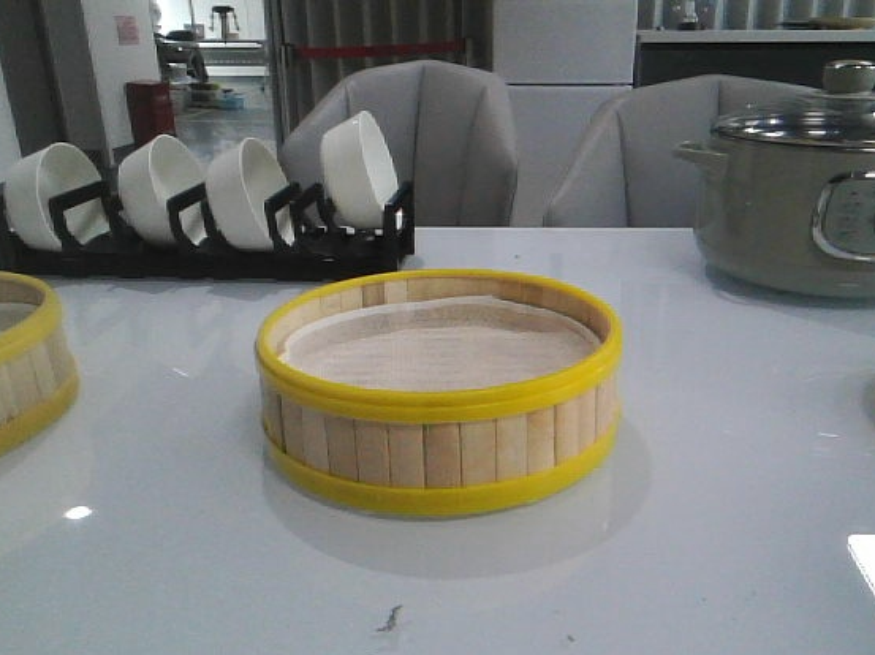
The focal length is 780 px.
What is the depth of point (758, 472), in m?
0.445
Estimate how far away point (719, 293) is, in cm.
73.8
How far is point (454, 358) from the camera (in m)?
0.522
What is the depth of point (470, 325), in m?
0.574
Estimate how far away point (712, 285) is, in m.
0.754
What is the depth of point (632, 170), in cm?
107.9
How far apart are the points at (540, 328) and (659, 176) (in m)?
0.614
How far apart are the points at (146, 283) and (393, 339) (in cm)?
35.4
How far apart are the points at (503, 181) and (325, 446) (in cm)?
110.0
